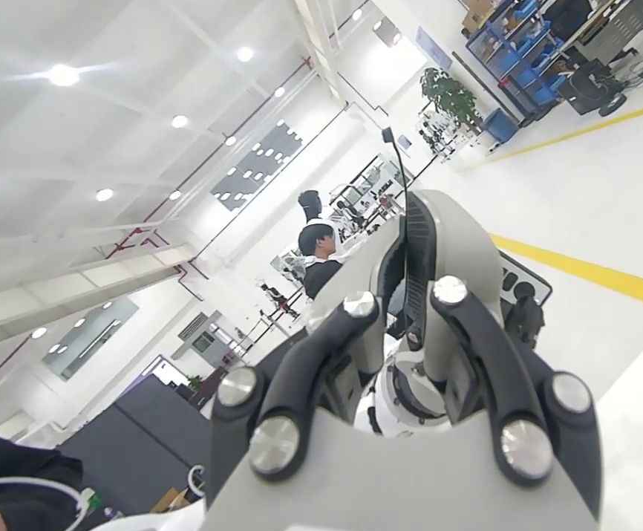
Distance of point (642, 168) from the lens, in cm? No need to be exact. 152 centimeters.
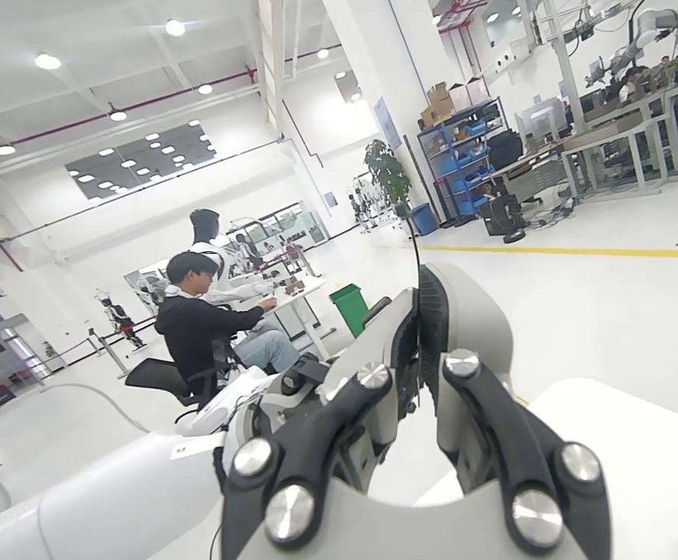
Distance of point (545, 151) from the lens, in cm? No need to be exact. 329 centimeters.
